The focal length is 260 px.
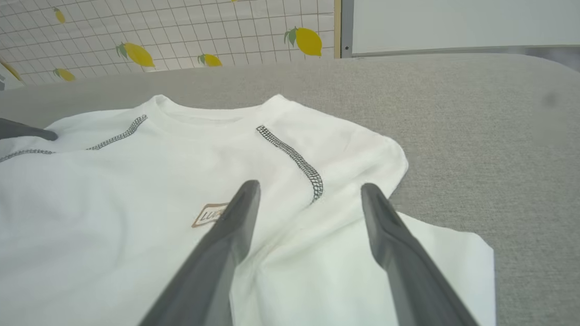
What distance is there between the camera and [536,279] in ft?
0.451

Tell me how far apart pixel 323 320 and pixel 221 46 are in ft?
2.913

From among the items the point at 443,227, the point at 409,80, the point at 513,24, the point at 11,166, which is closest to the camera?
the point at 443,227

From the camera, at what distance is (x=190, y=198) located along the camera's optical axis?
200 millimetres

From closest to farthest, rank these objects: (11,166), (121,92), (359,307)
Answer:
(359,307) < (11,166) < (121,92)

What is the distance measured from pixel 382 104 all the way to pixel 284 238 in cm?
17.8

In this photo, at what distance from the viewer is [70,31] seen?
33.48 inches

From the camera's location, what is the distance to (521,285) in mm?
136

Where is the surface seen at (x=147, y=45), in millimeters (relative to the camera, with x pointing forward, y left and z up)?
(870, 475, 390)

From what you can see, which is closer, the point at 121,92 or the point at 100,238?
the point at 100,238

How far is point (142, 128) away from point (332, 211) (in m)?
0.214

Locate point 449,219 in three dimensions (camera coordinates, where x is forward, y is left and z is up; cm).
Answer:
(16.7, -10.7, -3.8)

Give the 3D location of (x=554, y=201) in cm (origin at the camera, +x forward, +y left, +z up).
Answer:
(16.9, -18.7, -2.7)

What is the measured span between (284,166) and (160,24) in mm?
854

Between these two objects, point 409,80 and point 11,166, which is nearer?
point 11,166

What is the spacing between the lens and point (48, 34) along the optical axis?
2.832 ft

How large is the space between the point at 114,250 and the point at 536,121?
0.370 metres

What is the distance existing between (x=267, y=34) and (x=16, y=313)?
0.825 metres

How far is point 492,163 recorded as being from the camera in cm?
19.6

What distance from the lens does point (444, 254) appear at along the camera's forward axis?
0.490 ft

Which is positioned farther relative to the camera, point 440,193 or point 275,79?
point 275,79

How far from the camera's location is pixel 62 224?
196 mm

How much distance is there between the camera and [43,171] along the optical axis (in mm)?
227
